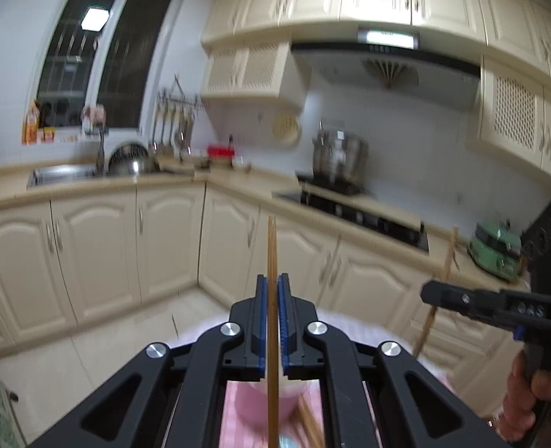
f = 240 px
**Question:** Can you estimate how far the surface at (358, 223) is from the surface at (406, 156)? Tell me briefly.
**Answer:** Looks like 61 cm.

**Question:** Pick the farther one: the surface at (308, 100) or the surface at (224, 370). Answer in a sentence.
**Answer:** The surface at (308, 100) is the more distant one.

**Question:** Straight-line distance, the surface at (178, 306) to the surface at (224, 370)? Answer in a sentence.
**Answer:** It comes to 148 cm.

